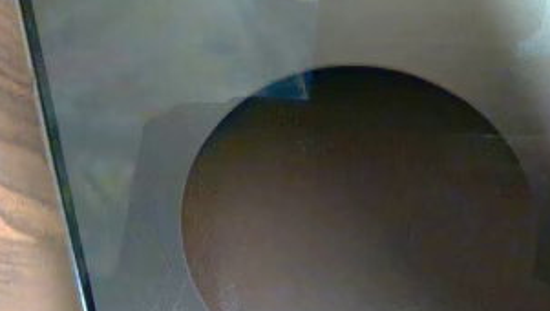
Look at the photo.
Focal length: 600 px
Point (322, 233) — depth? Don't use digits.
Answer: eight centimetres
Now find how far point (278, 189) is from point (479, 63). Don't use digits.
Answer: three centimetres
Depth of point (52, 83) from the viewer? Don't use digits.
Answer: eight centimetres
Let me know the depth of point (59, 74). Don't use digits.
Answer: eight centimetres
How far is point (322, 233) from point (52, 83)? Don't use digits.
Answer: four centimetres
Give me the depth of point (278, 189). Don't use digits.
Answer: seven centimetres
